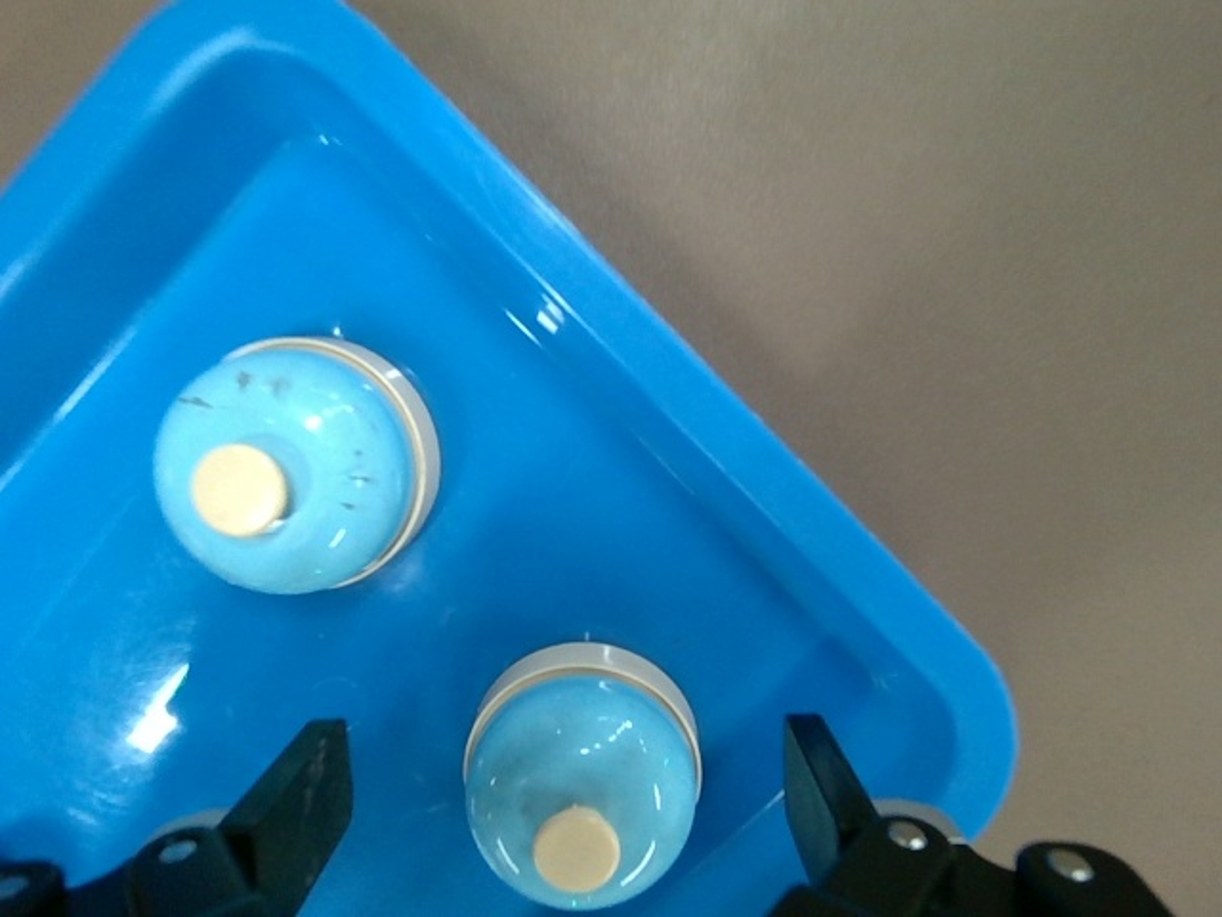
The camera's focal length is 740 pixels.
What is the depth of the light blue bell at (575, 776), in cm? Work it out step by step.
Physical size: about 6.0 cm
Edge pixels: (463, 776), (701, 776)
Size in the image = 701 - 463 = 238 px
Depth = focal length * physical size / size in the image = 740 * 6.0 / 238 = 18.7 cm
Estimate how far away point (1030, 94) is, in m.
0.183
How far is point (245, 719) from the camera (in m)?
0.208
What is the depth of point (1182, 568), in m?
0.201
